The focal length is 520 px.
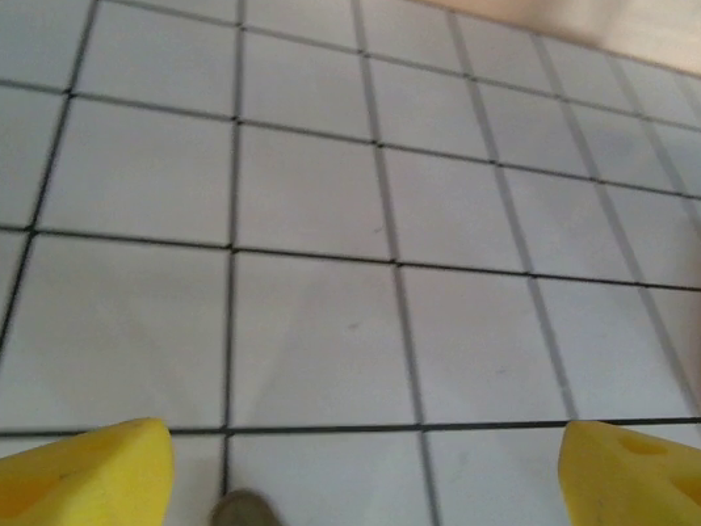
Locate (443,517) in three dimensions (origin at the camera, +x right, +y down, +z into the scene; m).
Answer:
(0.045, 0.123, 0.251)

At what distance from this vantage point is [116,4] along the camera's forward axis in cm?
36.4

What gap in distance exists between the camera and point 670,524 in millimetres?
63

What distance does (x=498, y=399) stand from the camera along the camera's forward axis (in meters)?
0.294

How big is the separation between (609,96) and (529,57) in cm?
9.2

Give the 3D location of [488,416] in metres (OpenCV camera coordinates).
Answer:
(0.077, 0.085, 0.287)

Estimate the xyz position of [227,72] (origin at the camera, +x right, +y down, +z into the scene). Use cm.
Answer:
(-8.6, -13.4, 36.2)

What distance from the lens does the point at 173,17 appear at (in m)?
0.375

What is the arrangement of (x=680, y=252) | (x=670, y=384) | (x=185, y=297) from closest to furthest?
(x=185, y=297) → (x=670, y=384) → (x=680, y=252)

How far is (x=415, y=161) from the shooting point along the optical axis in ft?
1.230

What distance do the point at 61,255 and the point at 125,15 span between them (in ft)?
0.650

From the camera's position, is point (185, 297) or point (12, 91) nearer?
point (185, 297)

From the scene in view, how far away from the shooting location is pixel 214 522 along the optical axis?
0.197 meters

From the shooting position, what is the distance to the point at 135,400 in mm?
236

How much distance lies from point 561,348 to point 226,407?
0.209 metres

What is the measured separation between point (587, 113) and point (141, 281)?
425 mm

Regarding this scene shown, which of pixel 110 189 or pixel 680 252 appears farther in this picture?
pixel 680 252

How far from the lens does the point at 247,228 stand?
0.990 feet

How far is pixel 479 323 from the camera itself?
1.043 feet

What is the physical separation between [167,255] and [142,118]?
0.326ft

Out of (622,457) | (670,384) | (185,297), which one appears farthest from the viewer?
(670,384)

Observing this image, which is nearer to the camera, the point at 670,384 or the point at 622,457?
the point at 622,457

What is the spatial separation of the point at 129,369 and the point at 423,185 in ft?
0.731
